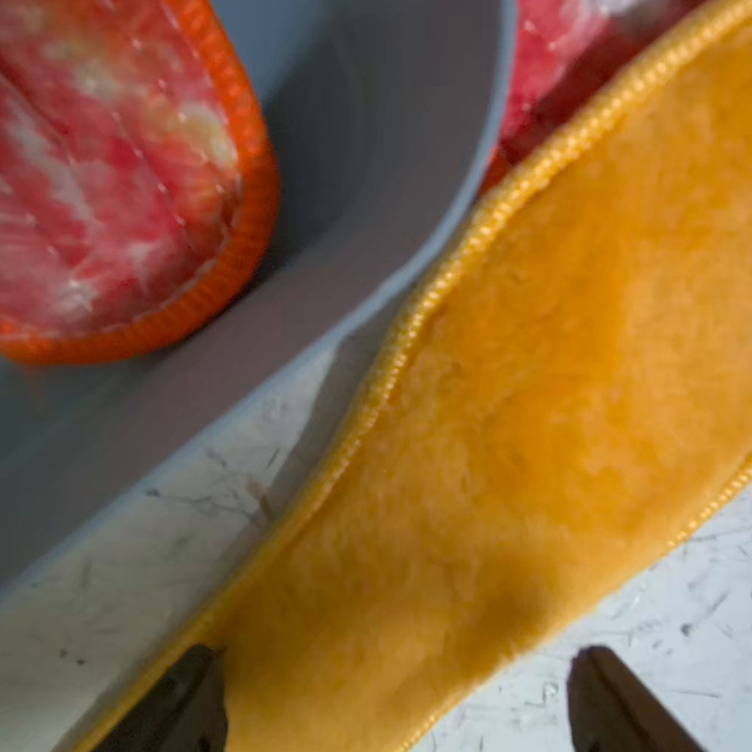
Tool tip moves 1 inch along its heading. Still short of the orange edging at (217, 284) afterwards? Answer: No
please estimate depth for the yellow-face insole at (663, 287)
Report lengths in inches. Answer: Roughly 3 inches
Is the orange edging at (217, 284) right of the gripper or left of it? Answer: Left
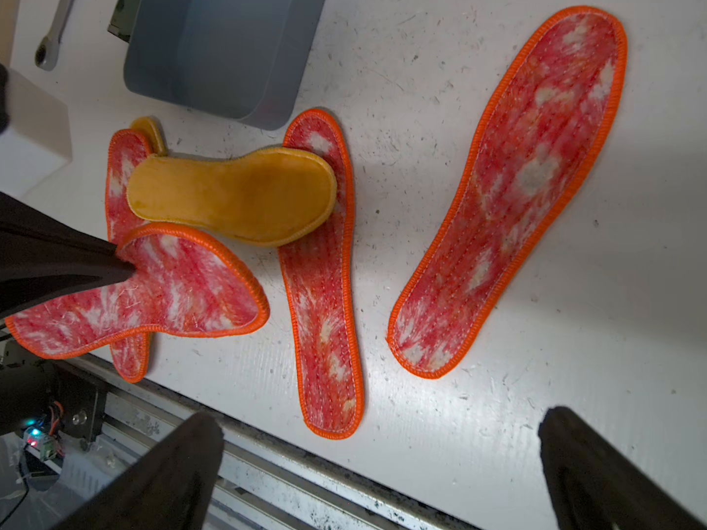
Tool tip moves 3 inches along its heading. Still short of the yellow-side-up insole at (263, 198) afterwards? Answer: Yes
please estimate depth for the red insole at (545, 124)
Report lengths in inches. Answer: Roughly 8 inches
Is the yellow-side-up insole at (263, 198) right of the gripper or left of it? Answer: Left
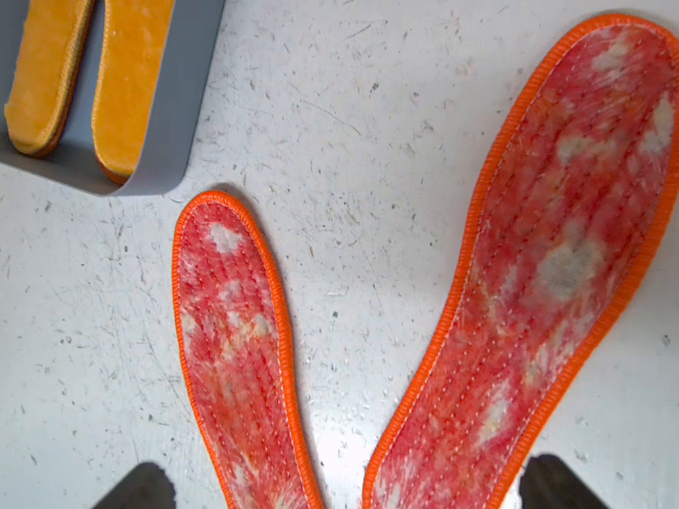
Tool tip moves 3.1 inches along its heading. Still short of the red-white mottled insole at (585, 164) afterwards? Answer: Yes
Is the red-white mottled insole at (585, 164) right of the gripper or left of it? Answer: Right
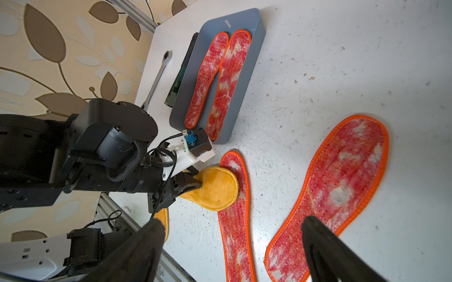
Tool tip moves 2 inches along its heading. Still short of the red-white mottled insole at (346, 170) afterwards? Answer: Yes
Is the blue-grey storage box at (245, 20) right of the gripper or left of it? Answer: Right
